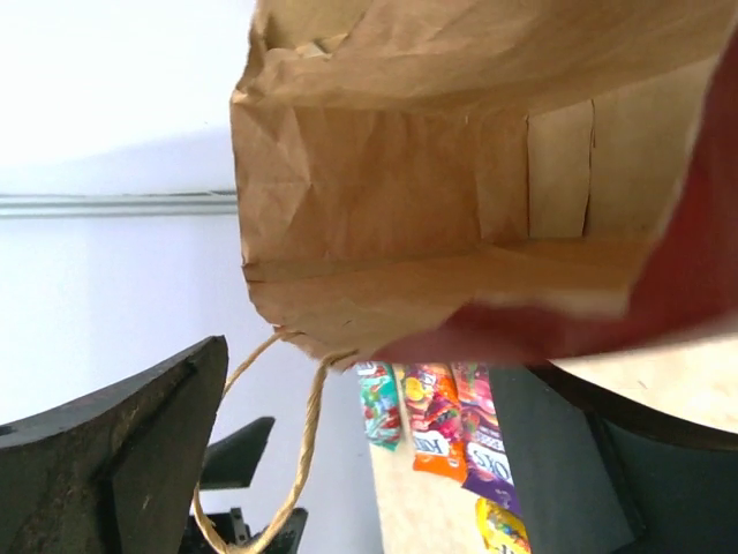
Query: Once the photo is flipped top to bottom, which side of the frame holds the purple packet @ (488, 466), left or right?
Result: right
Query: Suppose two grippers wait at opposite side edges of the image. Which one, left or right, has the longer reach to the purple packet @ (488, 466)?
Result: left
